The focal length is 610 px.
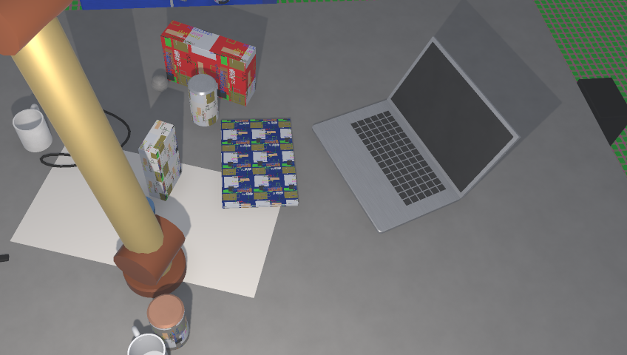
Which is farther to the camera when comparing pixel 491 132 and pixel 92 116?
pixel 491 132

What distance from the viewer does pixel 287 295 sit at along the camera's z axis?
1.263m

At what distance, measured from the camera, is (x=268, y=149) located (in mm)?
1462

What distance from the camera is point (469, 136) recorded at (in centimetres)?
139.7

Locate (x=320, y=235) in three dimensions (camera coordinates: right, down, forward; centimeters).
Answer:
(1.5, 12.8, 135.1)

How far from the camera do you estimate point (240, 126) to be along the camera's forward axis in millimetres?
1496

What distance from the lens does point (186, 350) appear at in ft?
3.877

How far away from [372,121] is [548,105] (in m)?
0.495

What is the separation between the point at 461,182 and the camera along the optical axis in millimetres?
1421

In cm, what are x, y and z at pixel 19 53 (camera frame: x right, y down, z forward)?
(-37.2, -15.7, 77.5)

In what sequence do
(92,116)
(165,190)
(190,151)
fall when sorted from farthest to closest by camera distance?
(190,151) > (165,190) > (92,116)

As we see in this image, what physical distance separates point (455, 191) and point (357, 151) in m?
0.250

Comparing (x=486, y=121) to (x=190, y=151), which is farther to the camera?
(x=190, y=151)

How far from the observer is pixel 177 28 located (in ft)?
4.819

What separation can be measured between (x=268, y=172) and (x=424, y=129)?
39.8 centimetres

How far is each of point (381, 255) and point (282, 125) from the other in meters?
0.413

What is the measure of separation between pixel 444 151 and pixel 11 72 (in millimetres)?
1096

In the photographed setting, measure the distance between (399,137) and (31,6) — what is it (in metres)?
0.965

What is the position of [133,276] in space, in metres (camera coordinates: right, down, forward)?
(-0.352, 0.194, 1.197)

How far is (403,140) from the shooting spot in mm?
1509

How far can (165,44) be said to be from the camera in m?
1.468

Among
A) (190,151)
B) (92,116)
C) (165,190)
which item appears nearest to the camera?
(92,116)

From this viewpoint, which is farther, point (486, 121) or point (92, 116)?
point (486, 121)
